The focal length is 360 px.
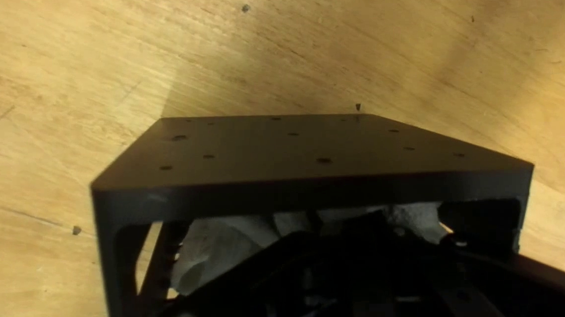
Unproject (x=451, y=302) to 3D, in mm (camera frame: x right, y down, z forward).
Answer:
(40, 34, 83)

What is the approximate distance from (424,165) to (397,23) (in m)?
0.15

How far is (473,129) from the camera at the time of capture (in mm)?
260

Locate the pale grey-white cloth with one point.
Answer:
(215, 247)

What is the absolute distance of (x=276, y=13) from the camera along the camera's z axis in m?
0.22

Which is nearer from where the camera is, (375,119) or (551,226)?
(375,119)

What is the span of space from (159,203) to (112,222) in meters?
0.01

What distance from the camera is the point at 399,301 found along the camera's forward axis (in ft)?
0.31

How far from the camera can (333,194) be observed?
100 millimetres

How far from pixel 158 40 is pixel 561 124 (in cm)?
29.2

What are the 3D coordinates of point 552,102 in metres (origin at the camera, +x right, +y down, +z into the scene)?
(0.200, -0.041, 0.266)

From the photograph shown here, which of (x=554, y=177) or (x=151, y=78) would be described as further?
(x=554, y=177)

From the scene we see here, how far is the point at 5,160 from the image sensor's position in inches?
8.34

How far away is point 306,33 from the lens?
224 mm

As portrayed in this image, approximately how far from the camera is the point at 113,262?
9.5cm

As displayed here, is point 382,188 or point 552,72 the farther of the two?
point 552,72

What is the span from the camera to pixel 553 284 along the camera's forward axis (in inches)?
3.77

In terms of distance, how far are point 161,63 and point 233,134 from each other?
0.08 metres
